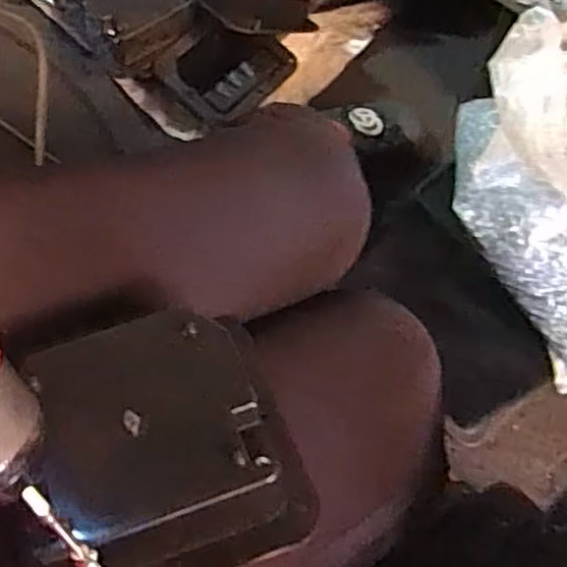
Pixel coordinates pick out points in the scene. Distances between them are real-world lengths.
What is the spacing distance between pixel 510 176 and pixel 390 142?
34.5cm

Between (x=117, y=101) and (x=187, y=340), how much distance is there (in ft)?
2.157

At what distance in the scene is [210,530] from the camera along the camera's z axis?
0.353m

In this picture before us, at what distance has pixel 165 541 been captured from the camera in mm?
349

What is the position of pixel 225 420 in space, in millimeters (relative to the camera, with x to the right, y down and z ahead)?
(-28, 62, 332)

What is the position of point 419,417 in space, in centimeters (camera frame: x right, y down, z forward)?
(7.9, 7.9, 44.3)

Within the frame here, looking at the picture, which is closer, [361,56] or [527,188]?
[527,188]

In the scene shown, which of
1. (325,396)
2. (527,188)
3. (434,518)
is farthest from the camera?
(434,518)

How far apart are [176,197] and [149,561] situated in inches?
7.77

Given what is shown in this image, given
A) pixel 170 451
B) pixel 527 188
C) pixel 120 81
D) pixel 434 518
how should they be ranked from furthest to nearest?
pixel 120 81 → pixel 434 518 → pixel 527 188 → pixel 170 451

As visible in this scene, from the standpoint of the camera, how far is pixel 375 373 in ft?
1.416

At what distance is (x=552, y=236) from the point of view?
1.813 ft

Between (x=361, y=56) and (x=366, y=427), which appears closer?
(x=366, y=427)

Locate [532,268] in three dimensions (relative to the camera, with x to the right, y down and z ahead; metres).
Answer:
(0.185, -0.013, 0.567)

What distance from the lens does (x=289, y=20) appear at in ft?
2.897

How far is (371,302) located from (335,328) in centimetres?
3.4

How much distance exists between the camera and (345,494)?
1.307ft

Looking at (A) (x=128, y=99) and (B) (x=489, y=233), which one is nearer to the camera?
(B) (x=489, y=233)

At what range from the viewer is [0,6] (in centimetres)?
91.0

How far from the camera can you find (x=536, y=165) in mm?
521

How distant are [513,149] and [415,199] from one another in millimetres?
129

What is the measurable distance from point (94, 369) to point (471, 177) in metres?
0.348

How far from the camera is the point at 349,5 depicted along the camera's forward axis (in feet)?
3.289
